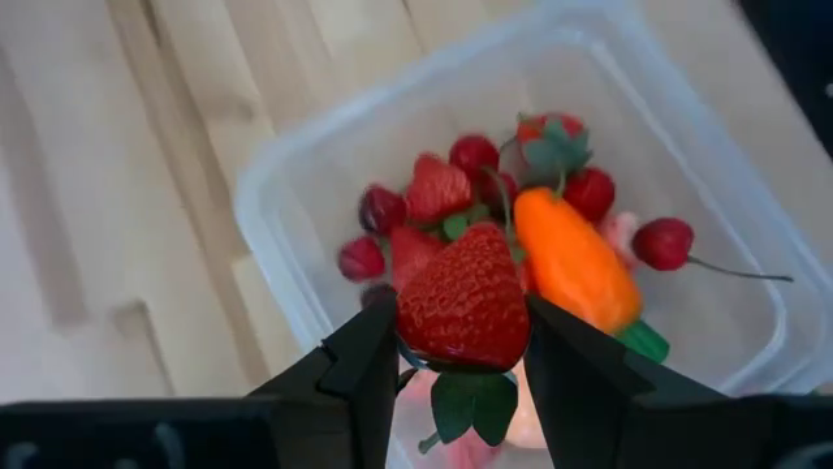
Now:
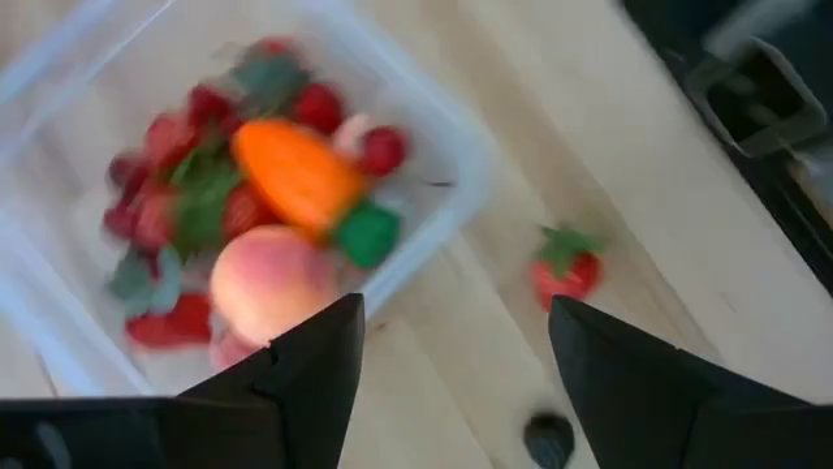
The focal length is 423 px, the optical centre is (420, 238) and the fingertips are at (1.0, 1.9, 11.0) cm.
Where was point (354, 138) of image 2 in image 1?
[628, 239]
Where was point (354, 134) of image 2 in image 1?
[628, 235]
